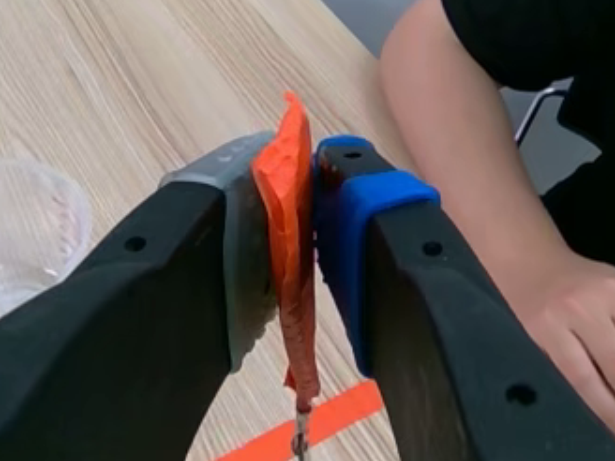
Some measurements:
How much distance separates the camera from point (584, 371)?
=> Somewhere near 39.5 centimeters.
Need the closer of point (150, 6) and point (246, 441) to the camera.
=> Point (246, 441), I think.
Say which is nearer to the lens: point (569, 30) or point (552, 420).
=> Closer: point (552, 420)
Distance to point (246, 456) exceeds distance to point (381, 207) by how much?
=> The gap is 33.0 centimeters.
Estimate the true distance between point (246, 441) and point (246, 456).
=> Roughly 0.8 centimeters in a straight line.
